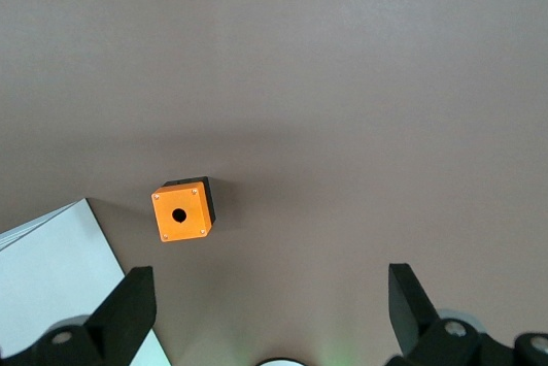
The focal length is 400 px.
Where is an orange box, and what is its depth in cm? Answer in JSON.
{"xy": [184, 211], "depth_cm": 59.5}
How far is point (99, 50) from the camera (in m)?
0.622
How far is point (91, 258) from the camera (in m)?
0.610
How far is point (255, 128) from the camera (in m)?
0.635
